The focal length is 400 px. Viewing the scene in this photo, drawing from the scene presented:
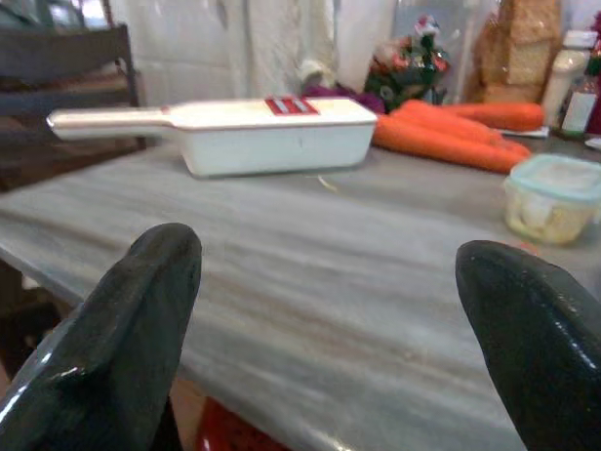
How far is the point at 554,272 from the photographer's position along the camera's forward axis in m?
0.074

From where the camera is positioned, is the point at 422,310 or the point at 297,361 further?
the point at 422,310

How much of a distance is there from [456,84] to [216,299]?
587mm

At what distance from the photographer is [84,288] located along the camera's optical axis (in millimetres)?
245

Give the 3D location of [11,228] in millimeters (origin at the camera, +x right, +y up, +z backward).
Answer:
(-225, -3, -310)

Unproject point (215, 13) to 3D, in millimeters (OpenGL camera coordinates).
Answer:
(-212, 527, -980)

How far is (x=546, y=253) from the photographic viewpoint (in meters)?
0.286

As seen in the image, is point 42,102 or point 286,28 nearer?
point 286,28

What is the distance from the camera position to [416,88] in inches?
23.75

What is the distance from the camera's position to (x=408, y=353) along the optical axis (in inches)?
7.89

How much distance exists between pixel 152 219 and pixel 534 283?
303mm

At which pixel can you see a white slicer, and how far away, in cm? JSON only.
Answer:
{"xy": [274, 132], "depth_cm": 40.5}

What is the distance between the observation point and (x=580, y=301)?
67 mm

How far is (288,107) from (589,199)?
0.963 feet

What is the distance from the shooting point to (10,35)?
850 mm

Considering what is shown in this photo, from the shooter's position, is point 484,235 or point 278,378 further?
point 484,235

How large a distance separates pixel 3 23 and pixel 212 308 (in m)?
1.168

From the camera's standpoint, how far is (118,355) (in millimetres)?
59
